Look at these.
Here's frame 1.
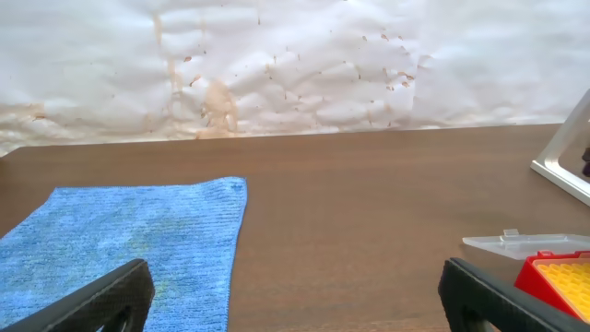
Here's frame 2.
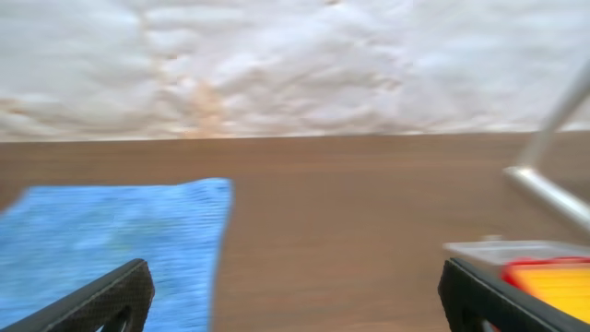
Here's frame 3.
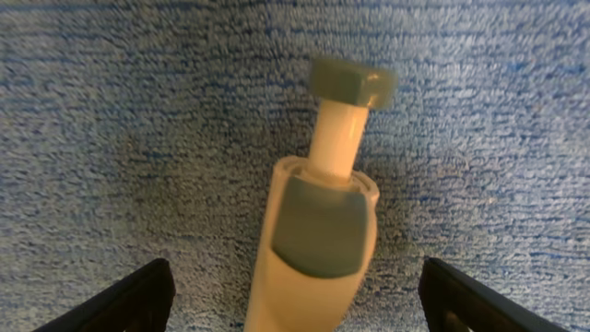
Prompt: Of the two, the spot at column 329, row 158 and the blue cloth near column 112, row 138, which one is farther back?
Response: the blue cloth near column 112, row 138

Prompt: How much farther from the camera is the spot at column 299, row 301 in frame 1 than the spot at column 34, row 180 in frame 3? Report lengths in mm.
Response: 175 millimeters

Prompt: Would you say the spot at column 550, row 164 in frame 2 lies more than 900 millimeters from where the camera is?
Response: no

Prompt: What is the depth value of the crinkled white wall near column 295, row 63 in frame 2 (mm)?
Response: 578 millimeters

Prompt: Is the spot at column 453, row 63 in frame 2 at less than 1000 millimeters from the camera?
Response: yes

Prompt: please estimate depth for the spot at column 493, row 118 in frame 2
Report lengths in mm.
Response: 657 millimeters

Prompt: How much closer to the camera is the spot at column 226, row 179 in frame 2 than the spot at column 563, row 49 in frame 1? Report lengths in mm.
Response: 113 millimeters

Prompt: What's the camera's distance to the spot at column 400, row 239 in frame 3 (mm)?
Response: 112 millimeters

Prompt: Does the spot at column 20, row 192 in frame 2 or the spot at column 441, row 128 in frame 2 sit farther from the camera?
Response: the spot at column 441, row 128 in frame 2

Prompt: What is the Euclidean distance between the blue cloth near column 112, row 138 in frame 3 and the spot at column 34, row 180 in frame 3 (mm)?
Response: 38 millimeters

